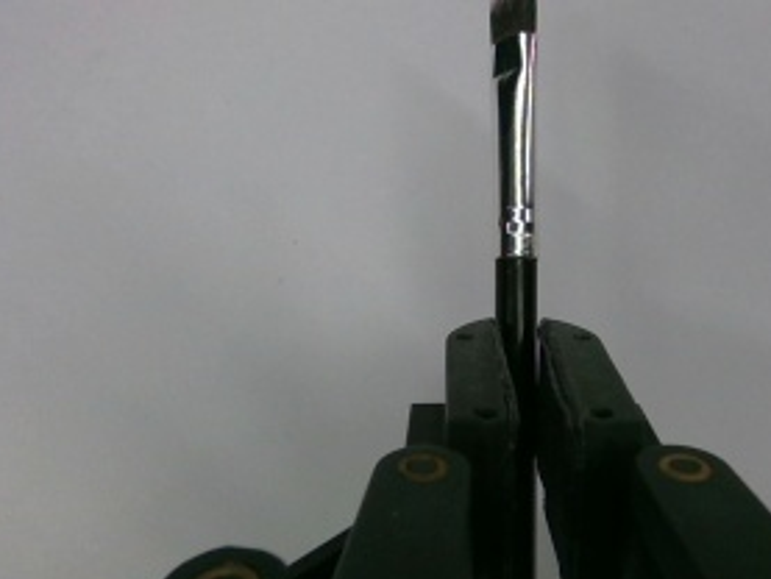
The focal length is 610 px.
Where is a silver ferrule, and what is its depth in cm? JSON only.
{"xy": [513, 48], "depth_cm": 8.8}
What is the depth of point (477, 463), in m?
0.074
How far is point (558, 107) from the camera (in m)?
0.152
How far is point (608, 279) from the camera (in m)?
0.145
